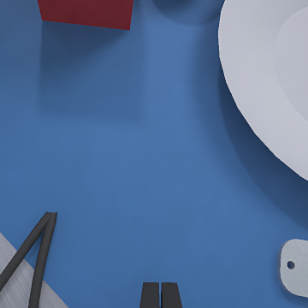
Along the viewing direction, how far away is the spot at column 57, row 122? 180 millimeters
How much distance separates the camera from the spot at column 116, row 191? 173 millimeters
Estimate how far from the lens the spot at column 9, row 236 is. 159 millimeters
Along the viewing direction, how far away is the spot at column 251, row 268? 171 millimeters
